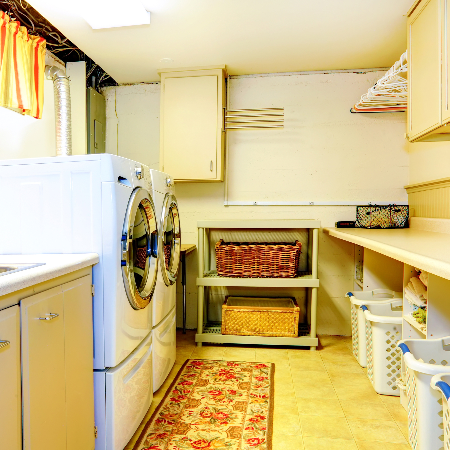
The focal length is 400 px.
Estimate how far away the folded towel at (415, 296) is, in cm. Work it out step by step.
Opposite edges: (404, 288), (426, 306)
Real size ≈ 14.6 cm
Size in the image = sqrt((426 - 404)^2 + (306 - 288)^2) = 28 px
Distance = focal length * real size / size in the image = 400 * 14.6 / 28 = 208.6 cm
